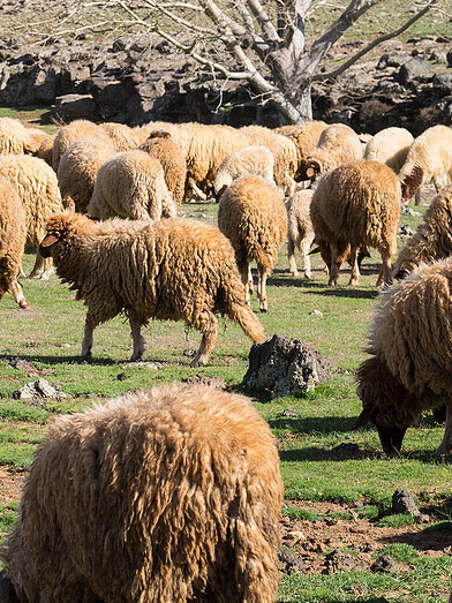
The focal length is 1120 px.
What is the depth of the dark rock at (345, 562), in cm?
589.5
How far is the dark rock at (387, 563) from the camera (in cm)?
578.5
